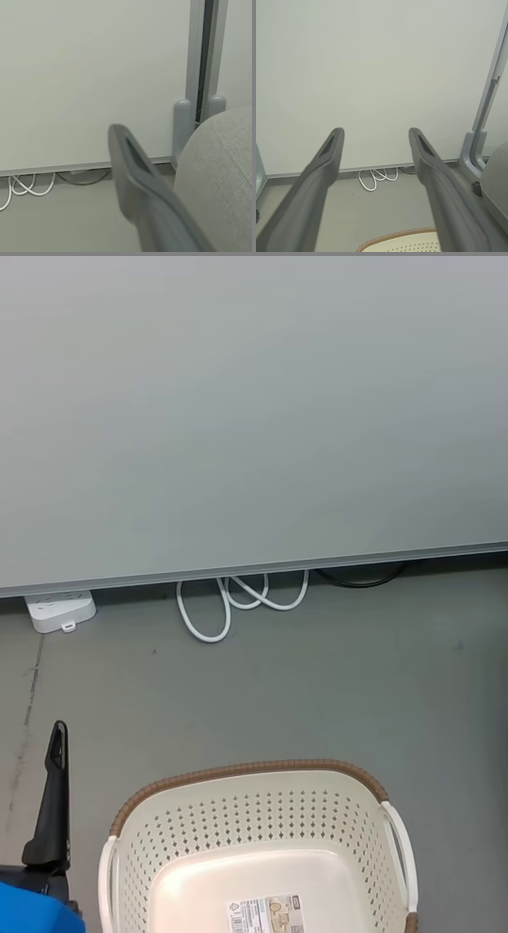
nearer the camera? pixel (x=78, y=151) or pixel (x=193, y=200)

Should be pixel (x=193, y=200).

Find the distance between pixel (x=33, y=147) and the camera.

Estimated at 74.9cm.

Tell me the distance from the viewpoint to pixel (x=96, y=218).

Its depth is about 75.0cm.

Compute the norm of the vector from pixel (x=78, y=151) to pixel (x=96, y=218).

My estimate is 17.1cm.

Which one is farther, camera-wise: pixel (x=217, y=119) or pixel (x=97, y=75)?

Pixel (x=97, y=75), by depth.

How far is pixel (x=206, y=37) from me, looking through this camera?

69.7cm, roughly.

